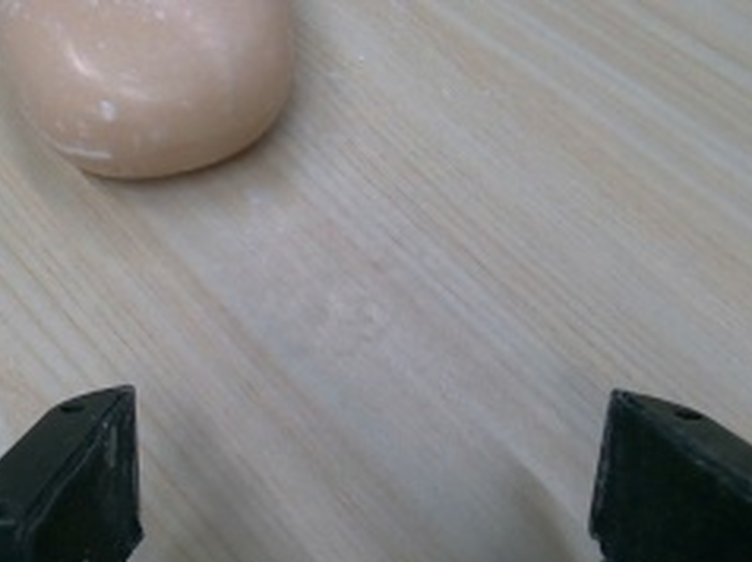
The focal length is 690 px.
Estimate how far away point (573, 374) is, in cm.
12.3
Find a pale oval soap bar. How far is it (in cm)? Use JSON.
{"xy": [150, 77], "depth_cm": 11.8}
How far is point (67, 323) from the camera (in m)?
0.127
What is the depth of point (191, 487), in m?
0.117
